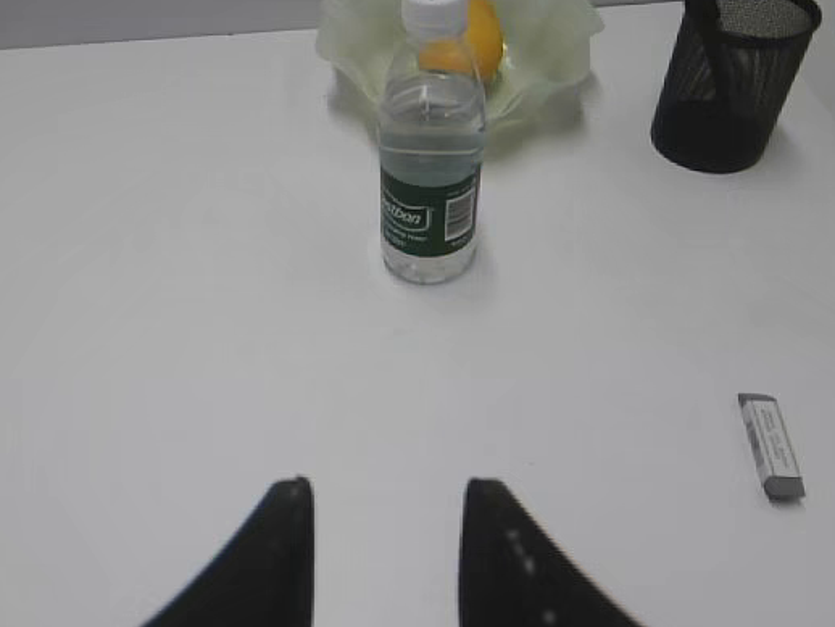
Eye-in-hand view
Which sits closer to the frame's right border: the bottle at pixel column 434, row 102 or the eraser?
Answer:
the eraser
Suppose a hand presses on the camera-view left side of the eraser and shoves it sideways; will the eraser go away from the gripper or toward the gripper?
Answer:
away from the gripper
Scanning this photo from top to bottom, which do you reach first, the eraser or the bottle at pixel column 434, row 102?
Answer:
the bottle
